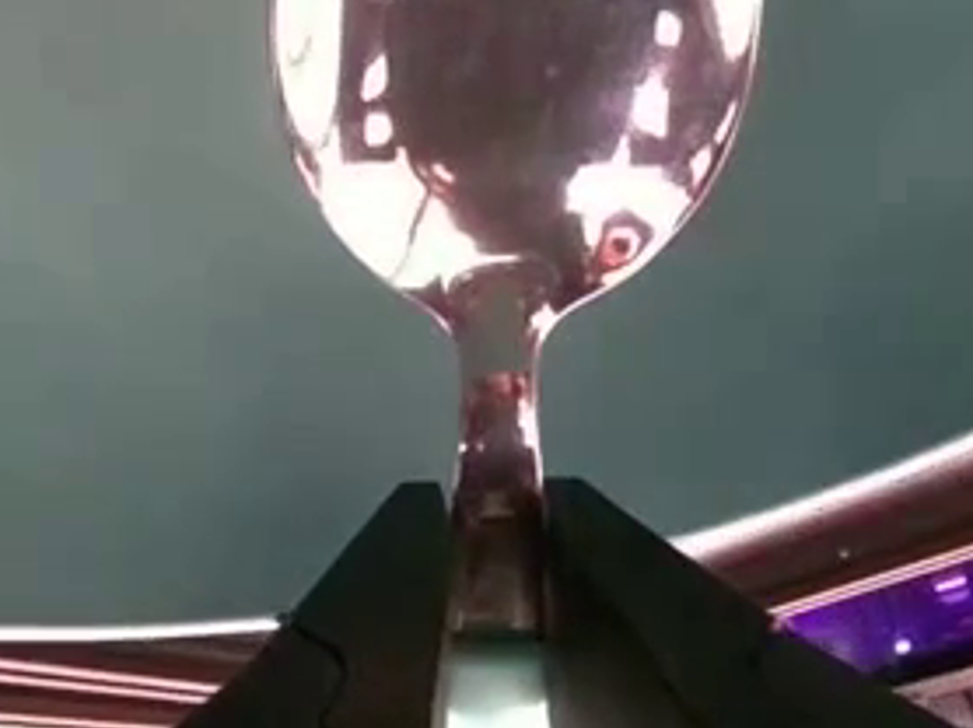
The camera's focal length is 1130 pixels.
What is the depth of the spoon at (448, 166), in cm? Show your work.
True span ≈ 3.7 cm
Endpoints: (299, 166), (719, 166)
Span in the image = 719 − 299 = 420 px
Depth = focal length × true span / span in the image = 1130 × 3.7 / 420 = 10.0 cm
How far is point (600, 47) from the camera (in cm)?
9.7
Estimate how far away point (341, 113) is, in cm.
9.9
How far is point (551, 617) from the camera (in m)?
0.093
